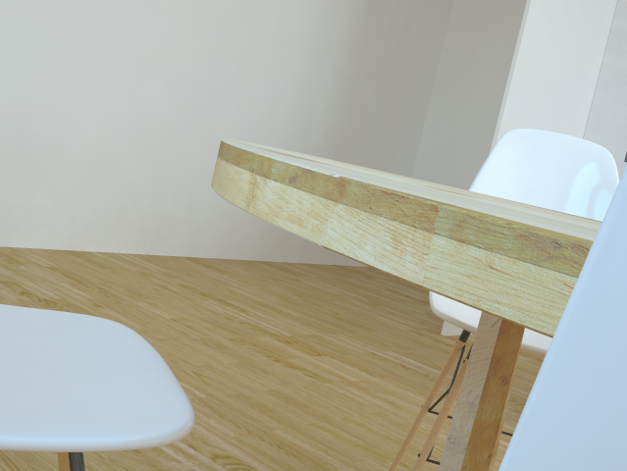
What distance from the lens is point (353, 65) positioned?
532 centimetres

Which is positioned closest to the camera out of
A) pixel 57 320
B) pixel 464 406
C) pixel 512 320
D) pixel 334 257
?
pixel 512 320

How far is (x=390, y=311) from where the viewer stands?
4463 millimetres

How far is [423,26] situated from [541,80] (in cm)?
171

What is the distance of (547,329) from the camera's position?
23.9 inches

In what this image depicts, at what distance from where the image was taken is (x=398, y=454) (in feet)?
6.95

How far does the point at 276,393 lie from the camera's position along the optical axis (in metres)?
2.60

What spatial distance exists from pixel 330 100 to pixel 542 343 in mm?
3527

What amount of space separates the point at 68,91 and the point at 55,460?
7.71 ft

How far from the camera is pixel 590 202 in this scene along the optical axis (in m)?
2.07

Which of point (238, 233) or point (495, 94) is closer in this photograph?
point (238, 233)

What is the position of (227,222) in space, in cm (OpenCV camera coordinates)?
(-48, -7, 479)

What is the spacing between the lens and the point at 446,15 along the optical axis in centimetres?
598

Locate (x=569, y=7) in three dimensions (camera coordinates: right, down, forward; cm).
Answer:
(125, -112, 430)

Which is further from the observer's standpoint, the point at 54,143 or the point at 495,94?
the point at 495,94

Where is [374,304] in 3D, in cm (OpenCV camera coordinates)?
(31, 35, 455)

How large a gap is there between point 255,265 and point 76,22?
5.79 ft

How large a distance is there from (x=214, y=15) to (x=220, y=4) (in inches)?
2.6

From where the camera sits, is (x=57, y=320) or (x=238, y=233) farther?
(x=238, y=233)

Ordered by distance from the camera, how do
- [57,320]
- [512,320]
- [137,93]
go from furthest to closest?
1. [137,93]
2. [57,320]
3. [512,320]

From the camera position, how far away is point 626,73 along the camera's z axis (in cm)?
468

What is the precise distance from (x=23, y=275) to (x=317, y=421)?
1.45 meters

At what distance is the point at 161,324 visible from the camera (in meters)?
3.07
